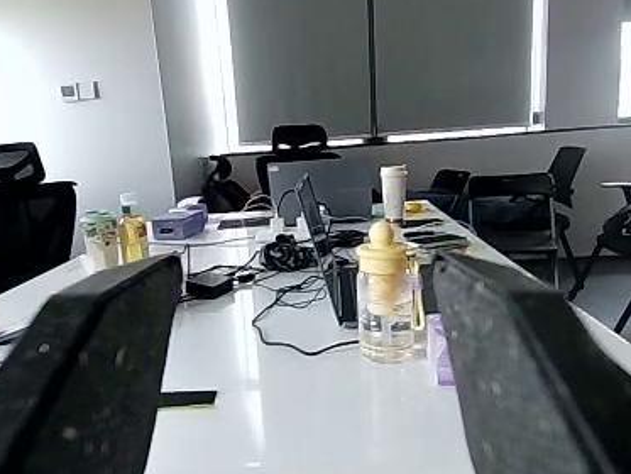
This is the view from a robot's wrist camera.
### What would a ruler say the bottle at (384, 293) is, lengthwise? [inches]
Around 7.3 inches

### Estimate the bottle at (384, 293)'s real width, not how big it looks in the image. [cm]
Around 7.3 centimeters

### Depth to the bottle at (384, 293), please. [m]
Around 0.673 meters

